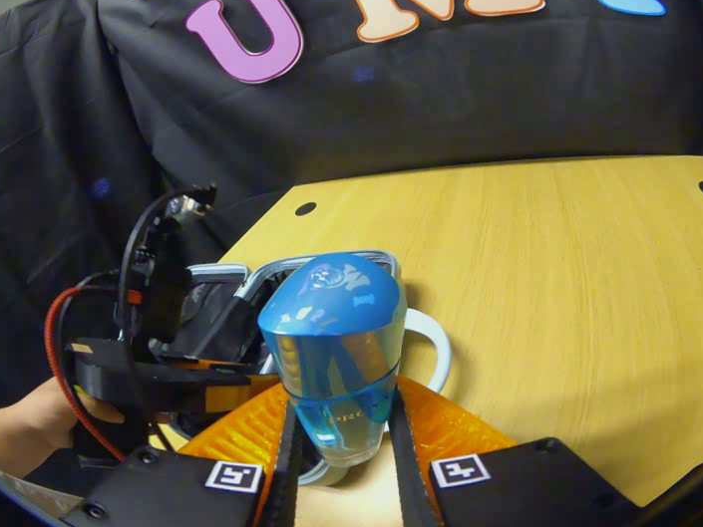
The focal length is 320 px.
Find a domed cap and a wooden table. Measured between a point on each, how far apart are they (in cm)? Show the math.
Domed cap: pixel (332, 297), depth ≈ 8.3 cm
Wooden table: pixel (551, 273), depth ≈ 35.9 cm
Offset across the image ≈ 27.8 cm
Depth offset = 35.9 - 8.3 = 27.6 cm
Straight-line distance = sqrt(offset across the image^2 + depth offset^2) = sqrt(27.8^2 + 27.6^2) = 39.2 cm
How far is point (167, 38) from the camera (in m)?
0.617
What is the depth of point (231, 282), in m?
0.529
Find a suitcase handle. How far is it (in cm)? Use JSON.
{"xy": [437, 343], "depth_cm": 29.3}
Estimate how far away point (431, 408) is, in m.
0.104
